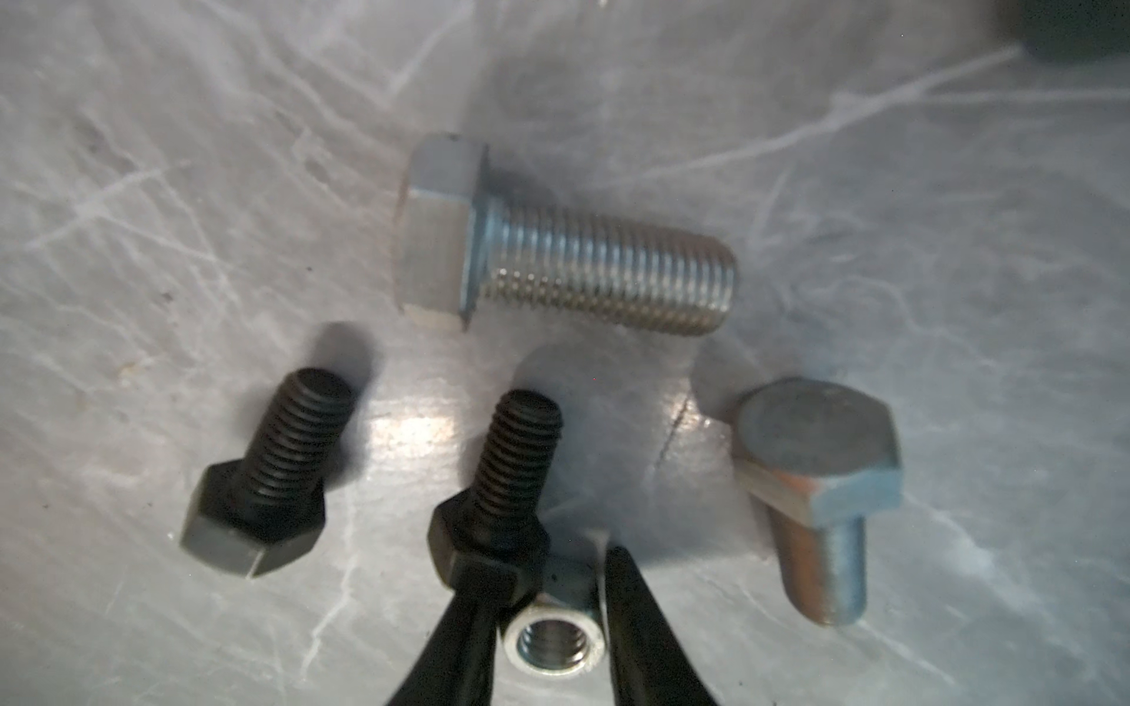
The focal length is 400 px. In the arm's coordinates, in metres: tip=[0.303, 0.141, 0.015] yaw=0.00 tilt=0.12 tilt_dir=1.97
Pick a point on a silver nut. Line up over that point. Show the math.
Silver nut: at (554, 642)
Spot straight below the gripper: (548, 568)
Gap right in the picture ≈ 0.002 m
Gap up in the picture ≈ -0.013 m
Picture right, in the arm's axes = (cos(yaw), sin(yaw)) = (cos(0.00), sin(0.00)) = (1.000, 0.000)
Picture up, in the arm's axes = (-sin(yaw), cos(yaw)) = (0.000, 1.000)
Move = gap right · picture right + gap up · picture up = 0.002 · (1.000, 0.000) + (-0.013) · (0.000, 1.000) = (0.002, -0.013) m
Target = tip + move = (0.303, 0.141) + (0.002, -0.013) = (0.305, 0.128) m
Length of the move = √(0.002² + (-0.013)²) = 0.013 m
Lined up already (within 0.02 m)? 0.013 < 0.02, so yes
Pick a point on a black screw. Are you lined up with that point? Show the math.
Black screw: at (495, 489)
Spot straight below the gripper: (548, 568)
Gap right in the picture ≈ -0.009 m
Gap up in the picture ≈ 0.030 m
Picture right, in the arm's axes = (cos(yaw), sin(yaw)) = (cos(0.00), sin(0.00)) = (1.000, 0.000)
Picture up, in the arm's axes = (-sin(yaw), cos(yaw)) = (0.000, 1.000)
Move = gap right · picture right + gap up · picture up = -0.009 · (1.000, 0.000) + 0.030 · (0.000, 1.000) = (-0.009, 0.030) m
Target = tip + move = (0.303, 0.141) + (-0.009, 0.030) = (0.294, 0.171) m
Length of the move = √((-0.009)² + 0.030²) = 0.031 m
Lined up (within 0.02 m)? 0.031 ≥ 0.02, so no
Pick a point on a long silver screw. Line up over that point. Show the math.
Long silver screw: at (562, 245)
Spot straight below the gripper: (548, 568)
Gap right in the picture ≈ 0.003 m
Gap up in the picture ≈ 0.072 m
Picture right, in the arm's axes = (cos(yaw), sin(yaw)) = (cos(0.00), sin(0.00)) = (1.000, 0.000)
Picture up, in the arm's axes = (-sin(yaw), cos(yaw)) = (0.000, 1.000)
Move = gap right · picture right + gap up · picture up = 0.003 · (1.000, 0.000) + 0.072 · (0.000, 1.000) = (0.003, 0.072) m
Target = tip + move = (0.303, 0.141) + (0.003, 0.072) = (0.306, 0.213) m
Length of the move = √(0.003² + 0.072²) = 0.072 m
Lined up already (within 0.02 m)? 0.072 ≥ 0.02, so no
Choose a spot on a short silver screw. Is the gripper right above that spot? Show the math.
Short silver screw: at (820, 489)
Spot straight below the gripper: (548, 568)
Gap right in the picture ≈ 0.043 m
Gap up in the picture ≈ 0.038 m
Picture right, in the arm's axes = (cos(yaw), sin(yaw)) = (cos(0.00), sin(0.00)) = (1.000, 0.000)
Picture up, in the arm's axes = (-sin(yaw), cos(yaw)) = (0.000, 1.000)
Move = gap right · picture right + gap up · picture up = 0.043 · (1.000, 0.000) + 0.038 · (0.000, 1.000) = (0.043, 0.038) m
Target = tip + move = (0.303, 0.141) + (0.043, 0.038) = (0.346, 0.179) m
Length of the move = √(0.043² + 0.038²) = 0.057 m
Lined up (within 0.02 m)? 0.057 ≥ 0.02, so no
